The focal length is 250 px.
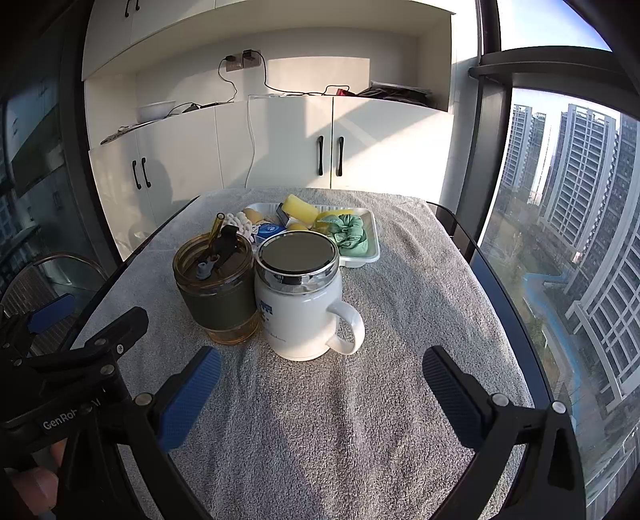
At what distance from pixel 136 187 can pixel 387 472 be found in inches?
47.36

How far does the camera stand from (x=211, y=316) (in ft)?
0.760

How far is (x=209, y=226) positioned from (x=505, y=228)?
0.944 metres

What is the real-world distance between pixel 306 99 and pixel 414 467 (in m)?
0.844

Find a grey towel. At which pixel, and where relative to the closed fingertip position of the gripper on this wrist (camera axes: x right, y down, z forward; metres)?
(320, 420), offset (-0.001, 0.104, 0.083)

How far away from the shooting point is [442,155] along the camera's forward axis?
25.95 inches

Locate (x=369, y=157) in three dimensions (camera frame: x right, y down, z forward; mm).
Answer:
(154, -381, 699)

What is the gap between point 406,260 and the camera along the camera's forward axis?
0.419 m

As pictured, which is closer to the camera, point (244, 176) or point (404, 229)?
point (404, 229)

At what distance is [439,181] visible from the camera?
718mm

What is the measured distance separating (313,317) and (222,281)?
0.091 metres

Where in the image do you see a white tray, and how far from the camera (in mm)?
[370,256], 378 mm

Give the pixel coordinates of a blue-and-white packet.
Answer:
[270, 230]

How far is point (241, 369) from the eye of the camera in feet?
0.822

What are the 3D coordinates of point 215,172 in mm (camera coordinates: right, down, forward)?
(-376, -374, 757)

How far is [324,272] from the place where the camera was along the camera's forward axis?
205 millimetres

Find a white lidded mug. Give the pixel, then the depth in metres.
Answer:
[302, 296], 0.210 metres

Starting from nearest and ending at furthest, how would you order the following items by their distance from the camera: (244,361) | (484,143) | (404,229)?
(244,361) < (404,229) < (484,143)

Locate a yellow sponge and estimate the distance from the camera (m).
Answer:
(302,208), 0.453 m

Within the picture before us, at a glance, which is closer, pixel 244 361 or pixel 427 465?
pixel 427 465

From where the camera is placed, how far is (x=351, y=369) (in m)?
0.255

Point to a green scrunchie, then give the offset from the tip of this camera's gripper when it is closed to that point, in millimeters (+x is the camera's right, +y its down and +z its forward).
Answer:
(350, 234), offset (45, -103, 245)

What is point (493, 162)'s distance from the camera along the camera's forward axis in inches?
22.62
